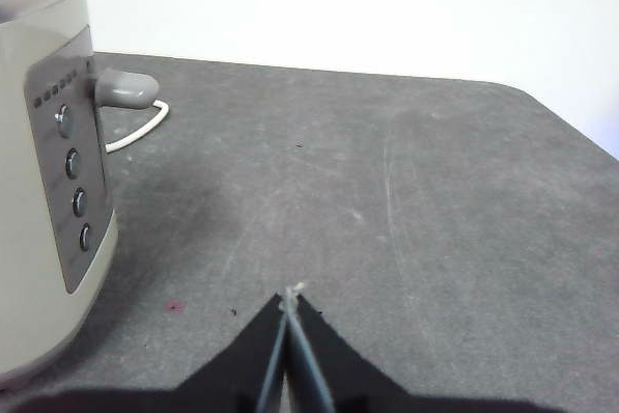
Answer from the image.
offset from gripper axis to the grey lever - 8.6 cm left, 4.4 cm up
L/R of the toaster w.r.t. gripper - left
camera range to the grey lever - 24.2 cm
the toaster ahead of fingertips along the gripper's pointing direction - 6.8 cm
